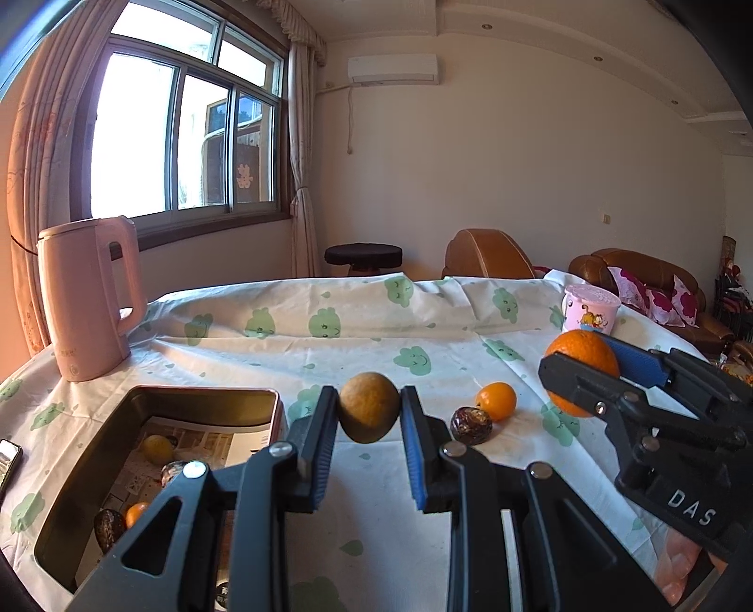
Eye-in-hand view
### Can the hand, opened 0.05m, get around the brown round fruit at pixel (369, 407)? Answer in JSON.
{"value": true}

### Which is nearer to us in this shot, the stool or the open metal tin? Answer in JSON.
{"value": "open metal tin"}

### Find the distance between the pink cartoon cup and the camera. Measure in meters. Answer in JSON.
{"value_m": 0.328}

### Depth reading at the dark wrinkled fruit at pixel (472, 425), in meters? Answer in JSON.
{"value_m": 0.210}

